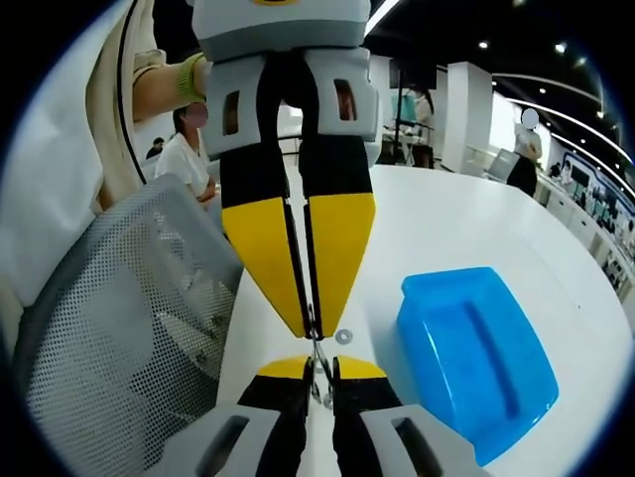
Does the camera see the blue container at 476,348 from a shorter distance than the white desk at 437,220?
Yes

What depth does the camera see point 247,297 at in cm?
22.3

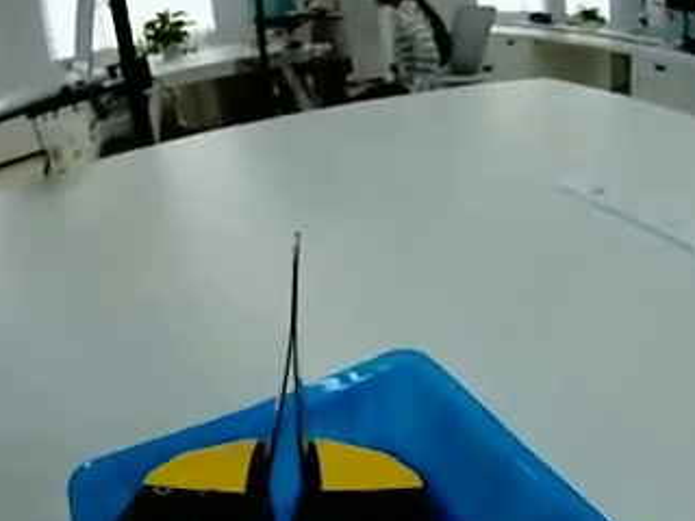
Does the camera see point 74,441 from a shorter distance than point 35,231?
Yes

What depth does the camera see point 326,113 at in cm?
69.8

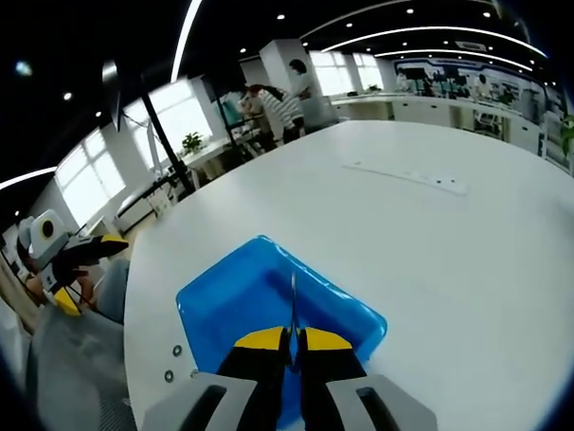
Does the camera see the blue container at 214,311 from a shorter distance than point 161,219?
Yes

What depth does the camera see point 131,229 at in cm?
327.3

